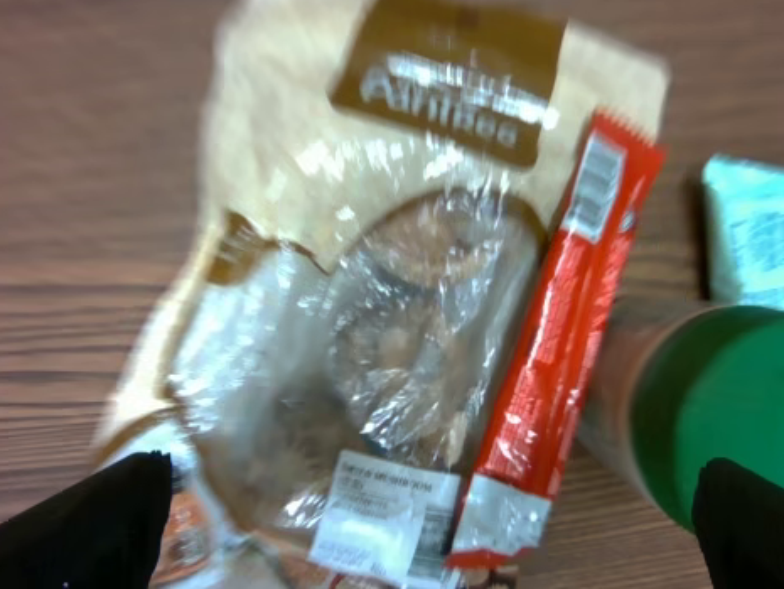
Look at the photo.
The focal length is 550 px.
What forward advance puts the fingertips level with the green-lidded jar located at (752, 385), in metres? about 0.039m
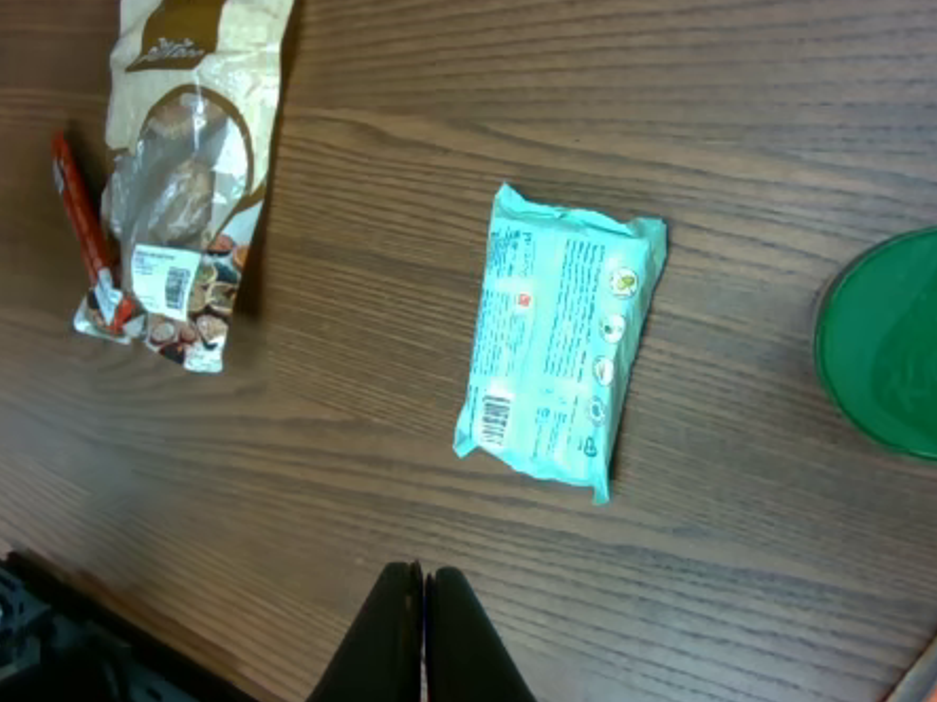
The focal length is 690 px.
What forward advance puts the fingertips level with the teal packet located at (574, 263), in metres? about 0.207m
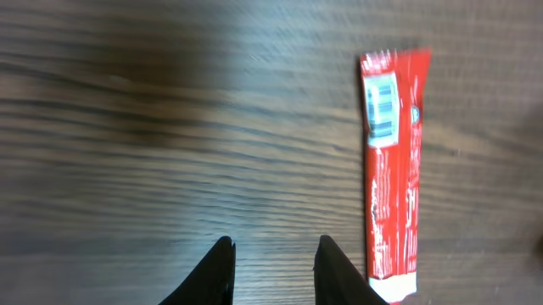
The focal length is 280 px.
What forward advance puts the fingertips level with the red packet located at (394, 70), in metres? about 0.059m
